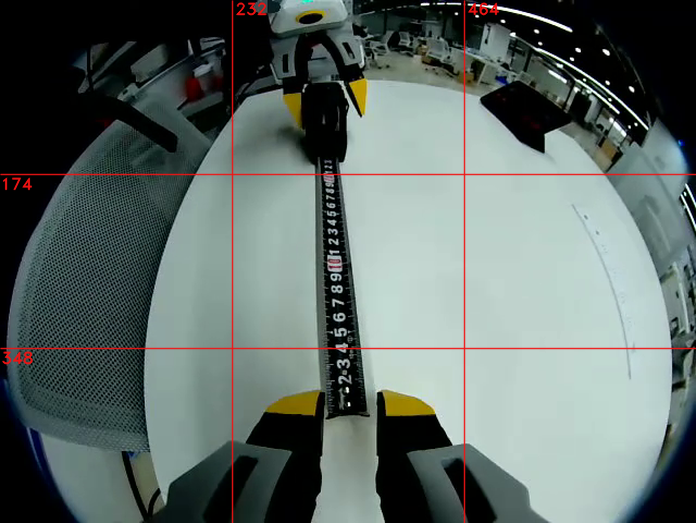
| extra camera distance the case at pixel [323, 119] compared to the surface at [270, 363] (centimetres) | 6.0 |
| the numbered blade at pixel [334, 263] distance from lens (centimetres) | 17.2 |
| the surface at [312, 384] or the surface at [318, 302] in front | surface at [312, 384] |
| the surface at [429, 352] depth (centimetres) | 14.6 |
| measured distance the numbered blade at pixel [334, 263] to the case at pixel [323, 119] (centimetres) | 16.1 |
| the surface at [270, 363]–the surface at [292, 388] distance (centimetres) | 2.3 |
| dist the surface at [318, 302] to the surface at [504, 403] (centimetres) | 16.3 |
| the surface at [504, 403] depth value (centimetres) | 12.6 |
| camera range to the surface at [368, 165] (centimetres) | 23.0 |
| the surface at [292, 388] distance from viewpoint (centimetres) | 13.6 |
